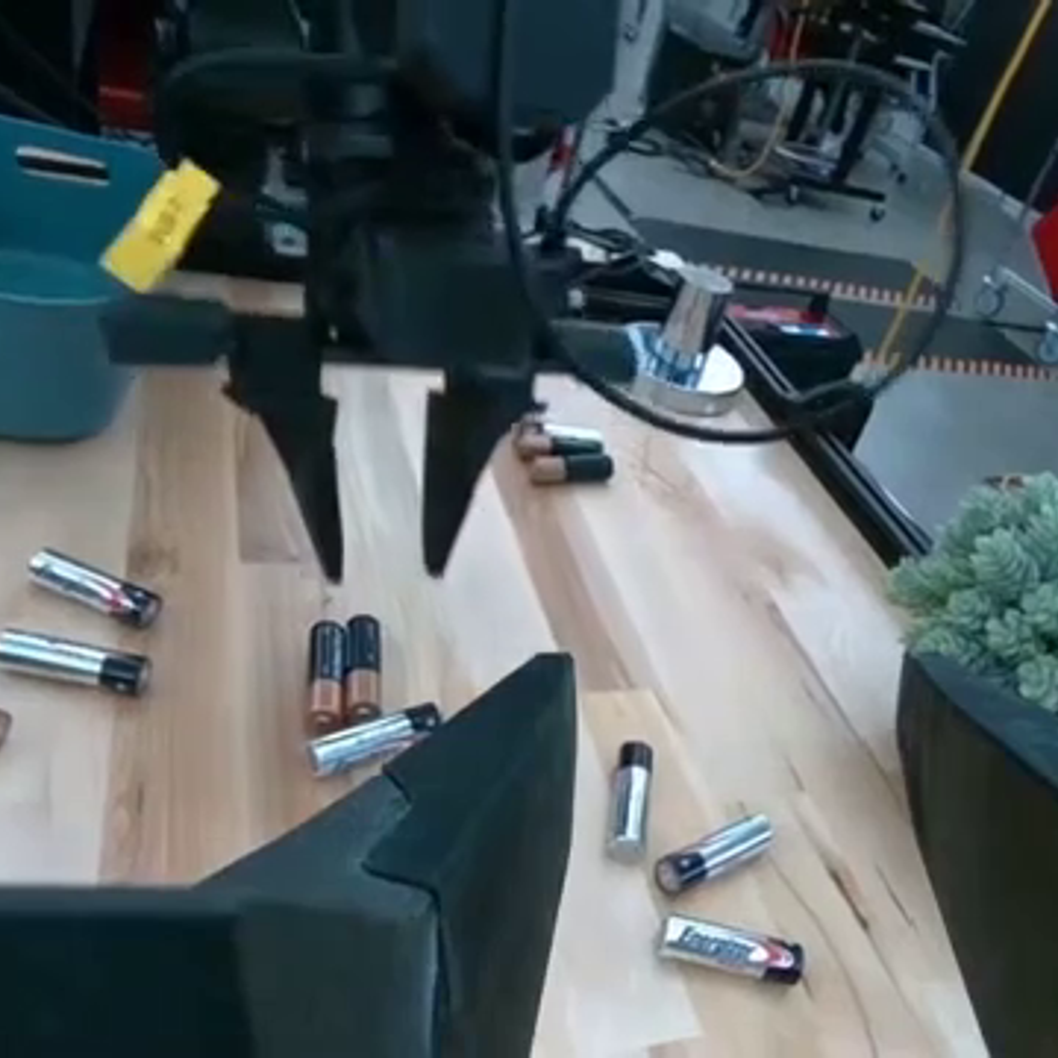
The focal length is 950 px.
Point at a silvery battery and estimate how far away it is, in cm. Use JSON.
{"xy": [718, 944], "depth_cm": 31.7}
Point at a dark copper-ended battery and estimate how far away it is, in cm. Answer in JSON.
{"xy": [365, 630], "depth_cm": 38.6}
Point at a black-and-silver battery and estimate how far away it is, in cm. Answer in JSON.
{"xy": [45, 656], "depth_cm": 33.3}
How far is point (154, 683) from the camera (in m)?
0.35
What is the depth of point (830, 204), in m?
4.83
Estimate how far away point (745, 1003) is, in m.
0.32
